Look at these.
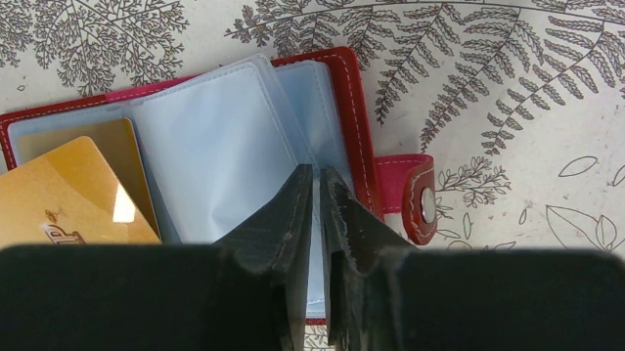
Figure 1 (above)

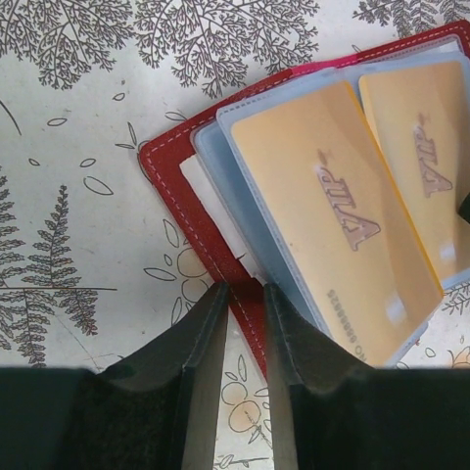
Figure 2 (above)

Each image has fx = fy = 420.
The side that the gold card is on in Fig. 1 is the left.
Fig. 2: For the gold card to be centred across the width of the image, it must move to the left.
